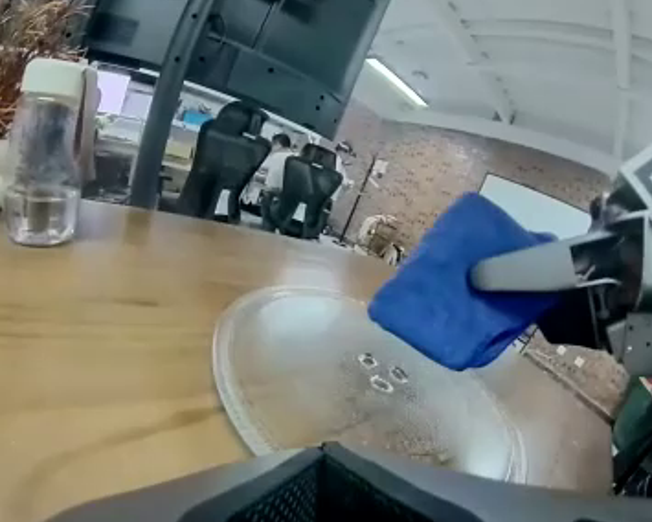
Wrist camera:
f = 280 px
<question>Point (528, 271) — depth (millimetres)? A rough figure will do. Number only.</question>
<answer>166</answer>
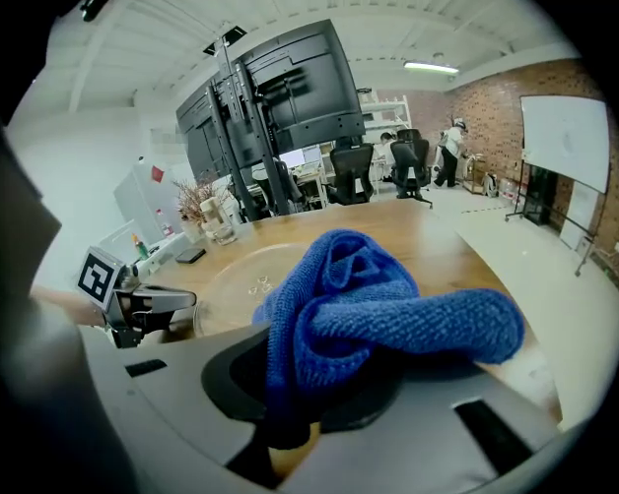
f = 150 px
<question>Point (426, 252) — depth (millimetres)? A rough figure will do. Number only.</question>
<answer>223</answer>
